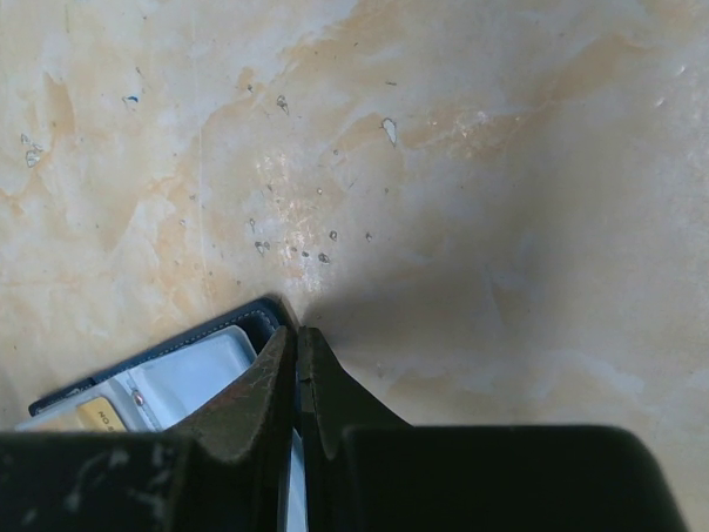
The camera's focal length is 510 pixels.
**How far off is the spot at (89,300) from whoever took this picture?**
The depth is 189 millimetres.

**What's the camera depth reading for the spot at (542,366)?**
Estimated at 127 millimetres.

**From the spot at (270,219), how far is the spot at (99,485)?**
About 118 millimetres, straight-line.

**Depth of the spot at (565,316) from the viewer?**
Depth: 121 millimetres.

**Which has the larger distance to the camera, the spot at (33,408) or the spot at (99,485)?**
The spot at (33,408) is more distant.

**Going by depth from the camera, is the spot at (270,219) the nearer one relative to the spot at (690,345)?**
no

